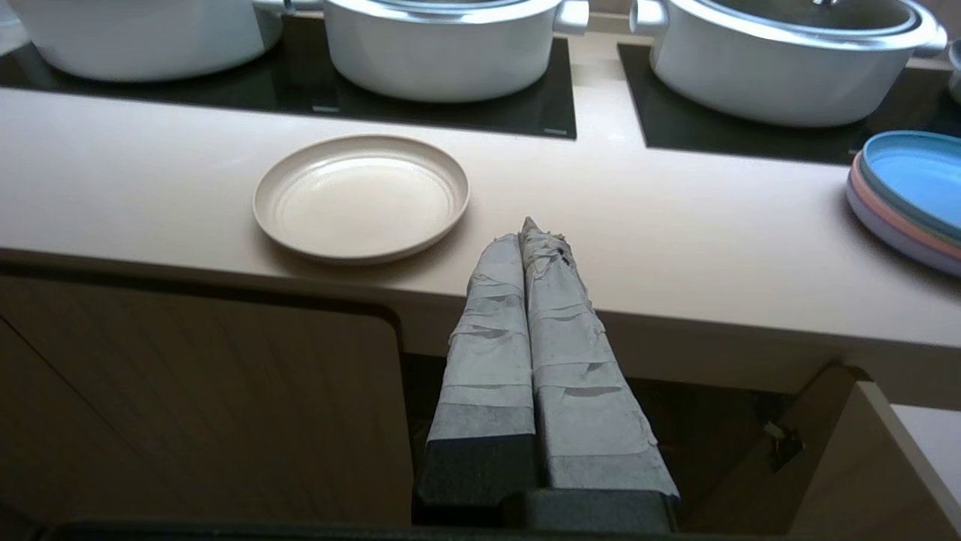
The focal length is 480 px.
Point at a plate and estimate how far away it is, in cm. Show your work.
Position in the image: (362, 197)
Endpoints: (254, 199), (468, 199)
Apparent size = 468 - 254 = 214 px
Actual size ≈ 19.8 cm
Distance from the camera = focal length * actual size / apparent size = 480 * 19.8 / 214 = 44.4 cm
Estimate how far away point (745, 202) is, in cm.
51.1
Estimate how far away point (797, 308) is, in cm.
40.4
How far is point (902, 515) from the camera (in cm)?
35.7
